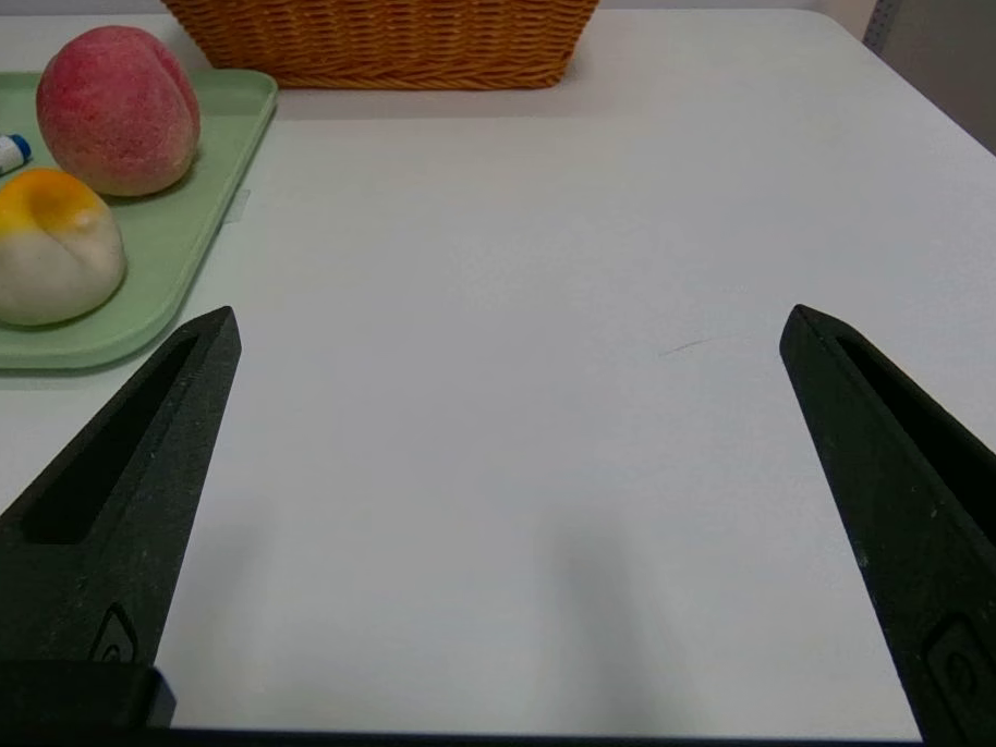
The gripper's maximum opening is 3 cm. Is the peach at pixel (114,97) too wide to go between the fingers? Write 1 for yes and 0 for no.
1
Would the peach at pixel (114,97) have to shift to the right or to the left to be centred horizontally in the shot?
right
